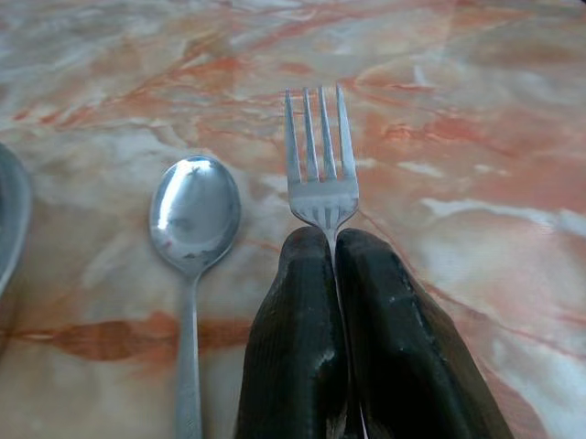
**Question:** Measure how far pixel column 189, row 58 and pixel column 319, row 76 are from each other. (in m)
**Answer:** 0.112 m

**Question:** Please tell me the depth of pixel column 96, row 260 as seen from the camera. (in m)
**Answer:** 0.162 m

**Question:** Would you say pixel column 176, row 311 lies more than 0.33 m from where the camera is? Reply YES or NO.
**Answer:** NO

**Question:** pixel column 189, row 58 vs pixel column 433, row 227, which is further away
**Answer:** Pixel column 189, row 58

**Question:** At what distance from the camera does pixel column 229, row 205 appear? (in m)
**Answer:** 0.164 m

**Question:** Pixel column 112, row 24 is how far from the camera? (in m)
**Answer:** 0.370 m

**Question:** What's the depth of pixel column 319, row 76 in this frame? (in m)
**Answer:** 0.265 m

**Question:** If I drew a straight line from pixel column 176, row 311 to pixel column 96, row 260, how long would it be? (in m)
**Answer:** 0.049 m

